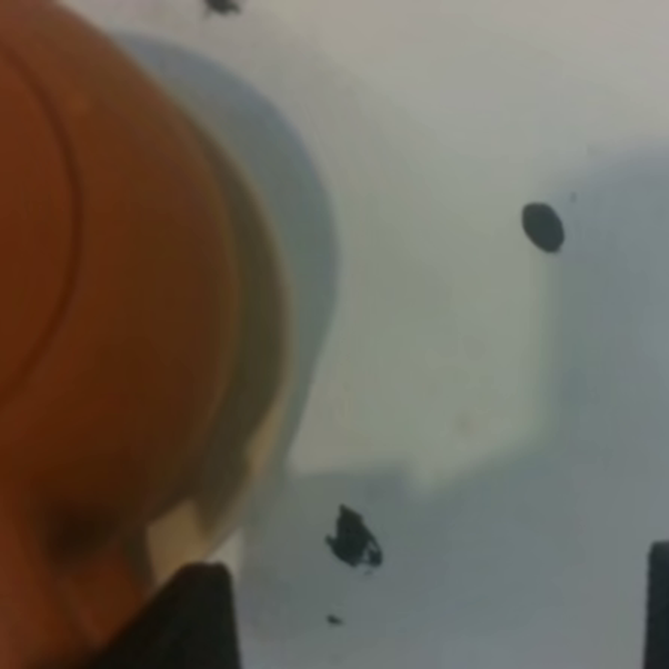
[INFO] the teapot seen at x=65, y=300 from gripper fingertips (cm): 5.9
